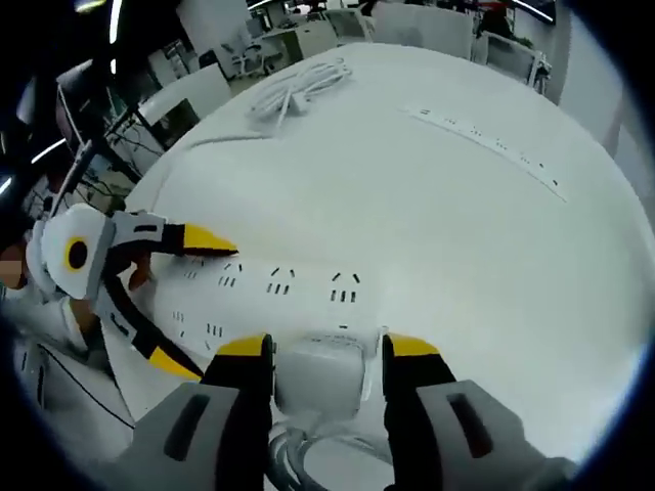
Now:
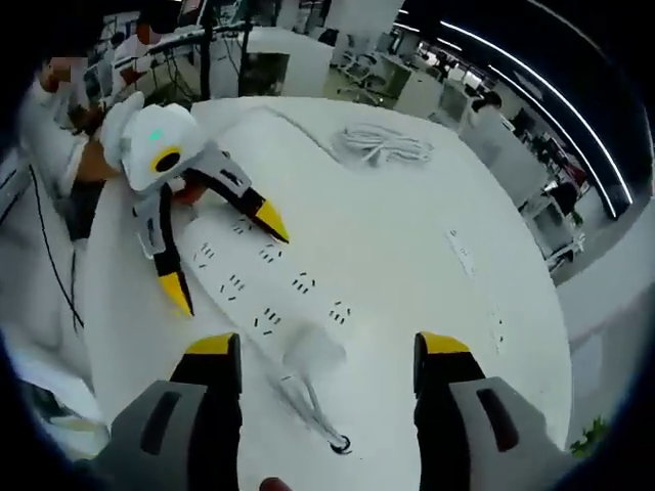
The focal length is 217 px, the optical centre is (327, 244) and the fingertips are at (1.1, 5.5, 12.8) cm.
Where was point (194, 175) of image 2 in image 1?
[125, 251]
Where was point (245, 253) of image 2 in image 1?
[207, 292]
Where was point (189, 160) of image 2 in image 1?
[101, 240]
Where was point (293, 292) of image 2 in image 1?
[272, 300]
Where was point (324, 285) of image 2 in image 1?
[307, 265]
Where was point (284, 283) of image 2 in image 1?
[258, 297]
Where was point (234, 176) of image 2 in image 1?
[150, 225]
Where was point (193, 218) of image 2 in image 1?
[155, 292]
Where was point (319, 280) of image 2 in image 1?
[298, 265]
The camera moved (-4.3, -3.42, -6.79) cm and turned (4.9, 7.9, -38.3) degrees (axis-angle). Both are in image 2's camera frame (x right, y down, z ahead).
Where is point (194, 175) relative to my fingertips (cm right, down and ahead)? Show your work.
Same point in image 1: (125, 251)
Lens distortion: too large to triangulate
Depth by eye ≈ 18.3 cm
Right of the camera ≈ -13.5 cm
Down from the camera ≈ -7.0 cm
From the fingertips = (right, down, depth) - fingertips = (-13.5, -7.0, 18.3) - (1.1, 5.5, 12.8) = (-14.6, -12.5, 5.5) cm
Would closing now pinch that exact spot? no
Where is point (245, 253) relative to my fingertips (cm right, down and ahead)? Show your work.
Same point in image 1: (207, 292)
Lens distortion: too large to triangulate
Depth by eye ≈ 20.8 cm
Right of the camera ≈ -8.3 cm
Down from the camera ≈ 0.9 cm
From the fingertips = (right, down, depth) - fingertips = (-8.3, 0.9, 20.8) - (1.1, 5.5, 12.8) = (-9.4, -4.6, 8.0) cm
Would closing now pinch that exact spot? no
